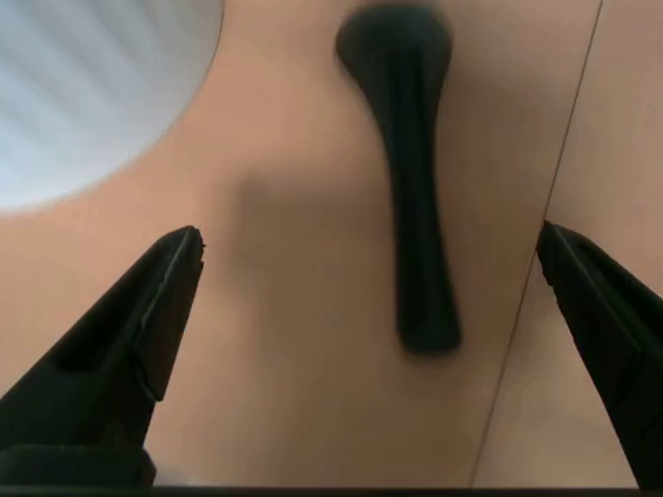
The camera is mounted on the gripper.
### What depth would a depth sensor at the camera report for pixel x=216, y=366?
Approximately 6.7 inches

### Is the spoon at x=413, y=207 out past 4 inches from the camera? Answer yes or no.
Yes

### Let me know how far beyond pixel x=427, y=287 pixel x=158, y=137 sits along the viewing direction.
Approximately 1.3 inches

### depth from camera for pixel x=206, y=265
Approximately 7.2 inches

### What distance separates pixel x=315, y=343 from the camera?
Approximately 6.7 inches

### What depth would a depth sensor at the camera report for pixel x=416, y=115?
Approximately 6.7 inches

### What's the depth of pixel x=223, y=130 in this frame?
Approximately 7.7 inches

